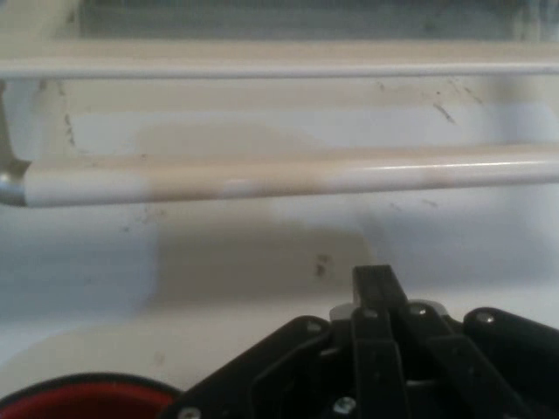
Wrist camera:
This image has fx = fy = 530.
Q: What's the distance from my viewpoint to the door handle at (279,175)? Tell me briefly.
A: The door handle at (279,175) sits about 0.213 m away.
Q: What's the camera depth reading for point (378,243)? Tell me briefly.
A: It's about 0.345 m away.
Q: How far apart are point (173,128) and point (378,243) in real space, point to point? Tell me briefly.
A: 0.163 m or so.
Q: how far is the door handle at (279,175) from point (402,51) in real life
Tell me briefly.
A: About 0.071 m apart.
Q: Estimate depth: point (372,278). Tell me briefly.
A: Somewhere near 0.163 m.
Q: Depth to point (26,383), please. Tell me briefly.
A: Somewhere near 0.282 m.
Q: How far does the camera sit from point (493,168)? Tell me briefly.
A: Roughly 0.227 m.
Q: I'm checking: point (173,128) further than 0.2 m from the camera?
A: yep
